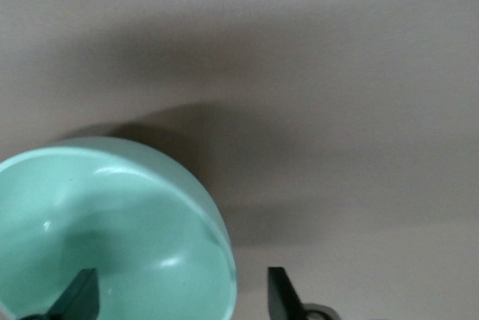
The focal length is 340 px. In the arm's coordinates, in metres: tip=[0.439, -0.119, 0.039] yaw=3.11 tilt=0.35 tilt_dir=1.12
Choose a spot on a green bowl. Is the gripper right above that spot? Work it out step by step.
Green bowl: pixel (99, 233)
Spot straight below the gripper: (195, 230)
Offset right in the image ≈ -0.062 m
Offset up in the image ≈ -0.008 m
Image right, in the arm's axes = (cos(yaw), sin(yaw)) = (cos(3.11), sin(3.11)) = (-1.000, 0.032)
Image up, in the arm's axes = (-sin(yaw), cos(yaw)) = (-0.032, -1.000)
Move = offset right × image right + offset up × image up = -0.062 × (-1.000, 0.032) + (-0.008) × (-0.032, -1.000) = (0.062, 0.006) m
Goal = tip + move = (0.439, -0.119) + (0.062, 0.006) = (0.501, -0.113) m
Length of the move = √(0.062² + 0.006²) = 0.062 m
Lined up (within 0.02 m)? 0.062 ≥ 0.02, so no
